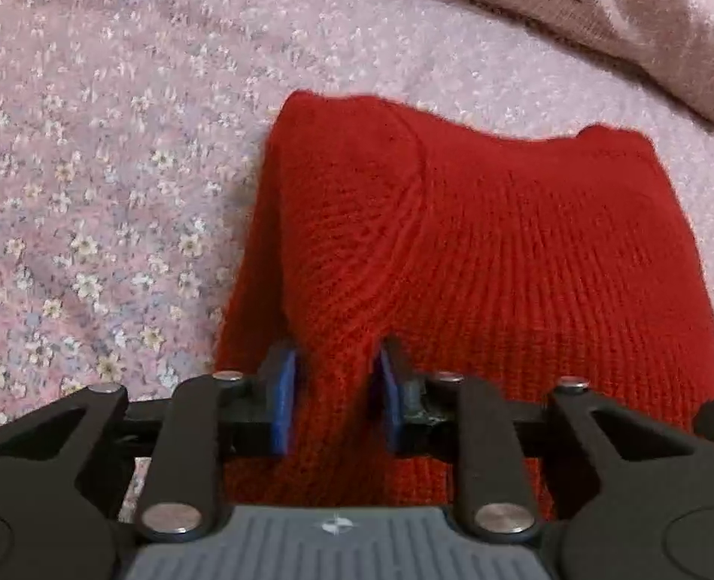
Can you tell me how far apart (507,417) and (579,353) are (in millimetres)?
81

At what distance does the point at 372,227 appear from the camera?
167 mm

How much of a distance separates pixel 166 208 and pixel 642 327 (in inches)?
7.79

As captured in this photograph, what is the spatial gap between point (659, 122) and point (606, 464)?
0.631m

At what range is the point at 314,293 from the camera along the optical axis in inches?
5.91

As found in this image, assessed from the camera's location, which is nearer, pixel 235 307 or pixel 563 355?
pixel 563 355

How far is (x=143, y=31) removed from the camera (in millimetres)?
313

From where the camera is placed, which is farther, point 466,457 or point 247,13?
point 247,13

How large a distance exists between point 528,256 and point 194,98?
20.9 cm

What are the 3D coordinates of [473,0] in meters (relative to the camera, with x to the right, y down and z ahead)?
(0.133, -0.318, 0.557)

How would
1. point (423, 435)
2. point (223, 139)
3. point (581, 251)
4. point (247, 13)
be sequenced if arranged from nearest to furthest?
point (423, 435) < point (581, 251) < point (223, 139) < point (247, 13)

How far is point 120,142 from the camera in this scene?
251 mm

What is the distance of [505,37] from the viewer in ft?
1.734

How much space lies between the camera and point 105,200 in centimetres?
22.8

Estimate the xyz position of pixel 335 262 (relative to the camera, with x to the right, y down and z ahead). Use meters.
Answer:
(-0.006, -0.008, 0.156)

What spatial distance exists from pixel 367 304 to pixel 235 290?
0.083 m

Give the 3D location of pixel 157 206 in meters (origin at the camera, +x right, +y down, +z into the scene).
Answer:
(-0.089, -0.036, 0.237)

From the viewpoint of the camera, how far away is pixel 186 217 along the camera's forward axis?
24.0 centimetres

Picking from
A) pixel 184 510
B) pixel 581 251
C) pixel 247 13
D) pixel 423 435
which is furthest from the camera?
pixel 247 13

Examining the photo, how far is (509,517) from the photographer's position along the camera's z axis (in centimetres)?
6.4

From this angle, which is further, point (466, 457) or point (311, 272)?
point (311, 272)

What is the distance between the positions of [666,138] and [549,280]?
0.500 metres

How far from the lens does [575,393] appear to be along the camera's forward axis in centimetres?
9.9
